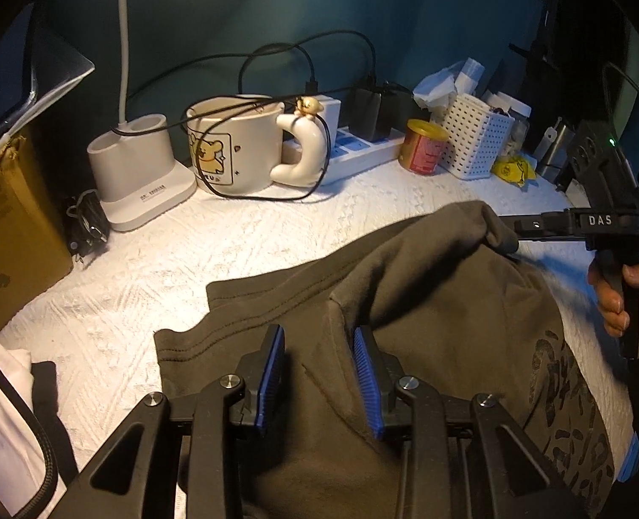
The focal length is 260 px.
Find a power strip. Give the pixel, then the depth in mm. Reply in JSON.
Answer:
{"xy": [364, 147], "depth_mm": 286}

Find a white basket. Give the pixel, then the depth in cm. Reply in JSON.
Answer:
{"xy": [476, 135], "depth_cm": 27.4}

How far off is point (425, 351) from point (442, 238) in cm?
6.8

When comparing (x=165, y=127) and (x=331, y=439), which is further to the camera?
(x=165, y=127)

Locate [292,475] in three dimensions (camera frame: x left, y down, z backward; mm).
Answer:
(11, 86, -78)

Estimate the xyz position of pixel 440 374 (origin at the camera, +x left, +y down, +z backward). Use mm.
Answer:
(-63, 59, -116)

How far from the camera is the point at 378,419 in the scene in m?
0.060

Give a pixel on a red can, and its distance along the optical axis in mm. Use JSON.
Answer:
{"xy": [423, 145], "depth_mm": 286}

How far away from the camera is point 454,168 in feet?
1.070

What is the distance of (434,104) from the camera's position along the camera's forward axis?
0.927 feet

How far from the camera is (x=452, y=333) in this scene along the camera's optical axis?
0.133 meters

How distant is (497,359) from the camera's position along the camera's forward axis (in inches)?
4.97

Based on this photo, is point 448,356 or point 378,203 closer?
point 448,356

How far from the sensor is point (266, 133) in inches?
8.32

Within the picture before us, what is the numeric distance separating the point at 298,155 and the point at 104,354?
0.773 feet

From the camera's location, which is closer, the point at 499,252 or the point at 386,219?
the point at 499,252

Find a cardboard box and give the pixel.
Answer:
(12,241)

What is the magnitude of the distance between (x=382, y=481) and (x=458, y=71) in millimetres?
425

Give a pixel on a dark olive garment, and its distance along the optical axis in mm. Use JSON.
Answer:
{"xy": [427, 326], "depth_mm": 133}

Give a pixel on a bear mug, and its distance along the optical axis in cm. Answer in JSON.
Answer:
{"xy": [232, 147], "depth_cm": 20.3}

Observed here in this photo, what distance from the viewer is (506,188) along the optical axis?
1.114ft

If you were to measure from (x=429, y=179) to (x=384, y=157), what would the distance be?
0.066 metres

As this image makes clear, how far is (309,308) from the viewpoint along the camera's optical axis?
13.6 centimetres
